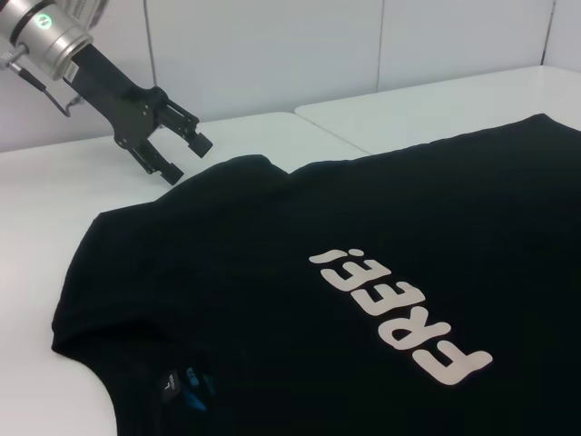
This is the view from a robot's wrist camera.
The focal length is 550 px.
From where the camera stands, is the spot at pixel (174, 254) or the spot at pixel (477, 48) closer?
spot at pixel (174, 254)
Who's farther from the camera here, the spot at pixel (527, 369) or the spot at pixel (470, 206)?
spot at pixel (470, 206)
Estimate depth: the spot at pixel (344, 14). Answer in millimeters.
890
